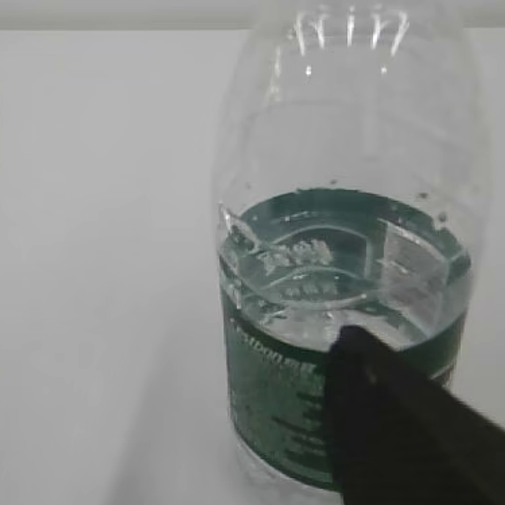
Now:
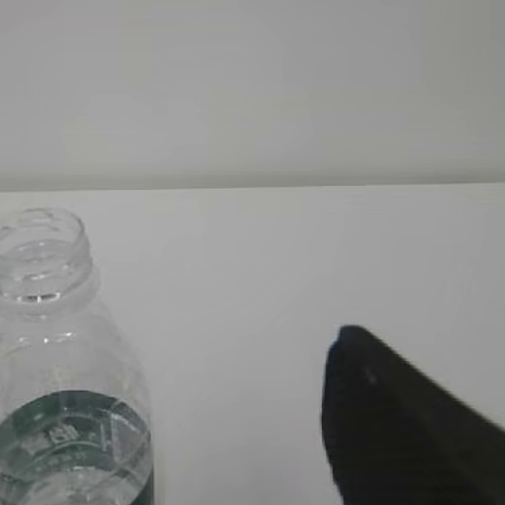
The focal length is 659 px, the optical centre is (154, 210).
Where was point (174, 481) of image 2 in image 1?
hidden
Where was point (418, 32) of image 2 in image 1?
out of view
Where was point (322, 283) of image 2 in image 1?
out of view
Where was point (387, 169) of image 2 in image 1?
out of view
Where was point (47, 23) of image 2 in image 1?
out of view
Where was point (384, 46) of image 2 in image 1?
out of view
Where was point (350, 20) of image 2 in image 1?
out of view
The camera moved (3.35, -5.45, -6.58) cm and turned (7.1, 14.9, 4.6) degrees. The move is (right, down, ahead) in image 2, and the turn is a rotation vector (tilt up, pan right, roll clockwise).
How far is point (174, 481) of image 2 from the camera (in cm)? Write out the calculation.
Match in image 1: hidden, so can't triangulate
Depth ≈ 30.8 cm
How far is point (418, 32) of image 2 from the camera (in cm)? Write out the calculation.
Match in image 1: out of view, so can't triangulate
Depth ≈ 49.3 cm
